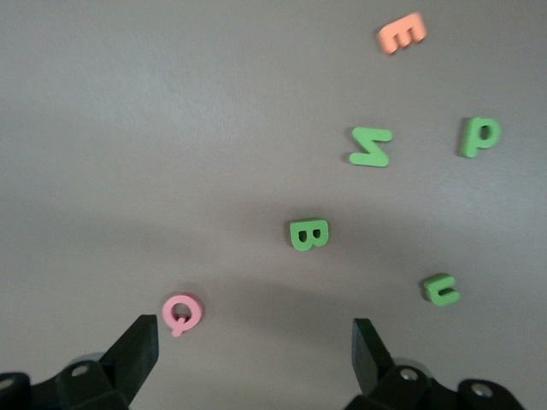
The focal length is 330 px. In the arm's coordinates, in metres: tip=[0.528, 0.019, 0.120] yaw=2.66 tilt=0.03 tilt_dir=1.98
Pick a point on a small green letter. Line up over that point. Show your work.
Small green letter: pixel (308, 232)
Going straight down, the gripper lands at: (261, 265)
Offset right in the picture ≈ 0.041 m
Offset up in the picture ≈ 0.029 m
Picture right, in the arm's axes = (cos(yaw), sin(yaw)) = (cos(2.66), sin(2.66)) = (-0.886, 0.463)
Picture up, in the arm's axes = (-sin(yaw), cos(yaw)) = (-0.463, -0.886)
Move = offset right × picture right + offset up × picture up = 0.041 × (-0.886, 0.463) + 0.029 × (-0.463, -0.886) = (-0.050, -0.007) m
Target = tip + move = (0.528, 0.019) + (-0.050, -0.007) = (0.478, 0.012) m
Distance to move = √((-0.050)² + (-0.007)²) = 0.050 m
Already lined up (within 0.02 m)? 0.050 ≥ 0.02, so no
